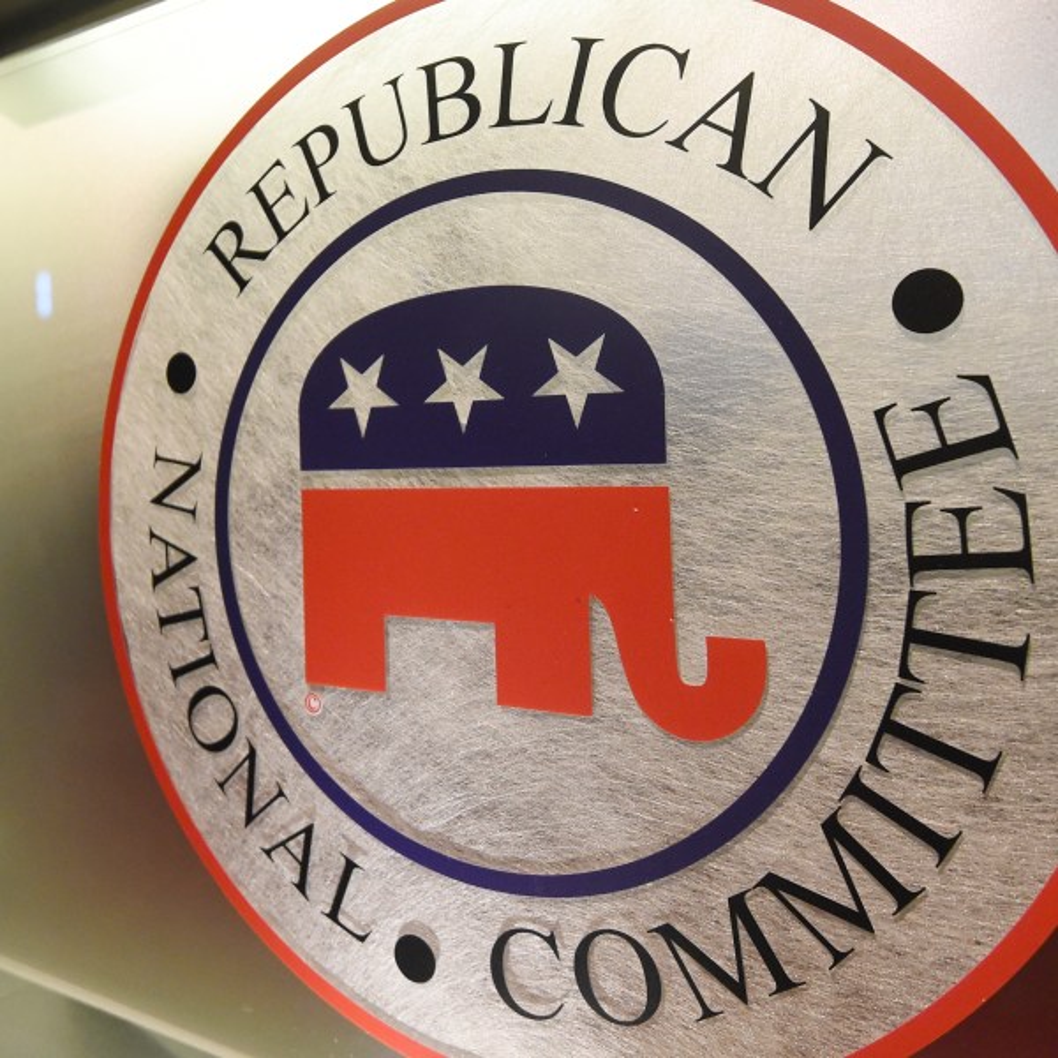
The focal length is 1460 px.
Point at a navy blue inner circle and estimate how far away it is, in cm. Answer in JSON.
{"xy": [841, 487], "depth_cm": 72.5}
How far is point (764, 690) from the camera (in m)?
0.75
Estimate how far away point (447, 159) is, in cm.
81.7
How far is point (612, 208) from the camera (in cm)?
77.1
